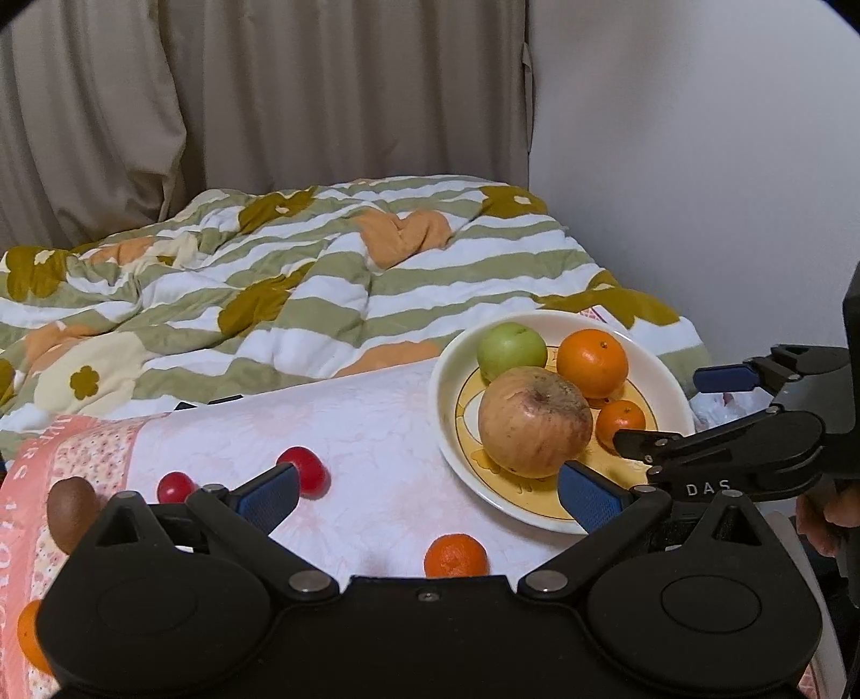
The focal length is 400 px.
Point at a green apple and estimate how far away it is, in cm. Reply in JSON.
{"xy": [509, 346], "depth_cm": 28.8}
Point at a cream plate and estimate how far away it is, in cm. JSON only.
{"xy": [458, 386], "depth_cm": 30.8}
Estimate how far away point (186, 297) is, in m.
0.703
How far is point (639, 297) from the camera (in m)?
0.551
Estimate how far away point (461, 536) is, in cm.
21.3
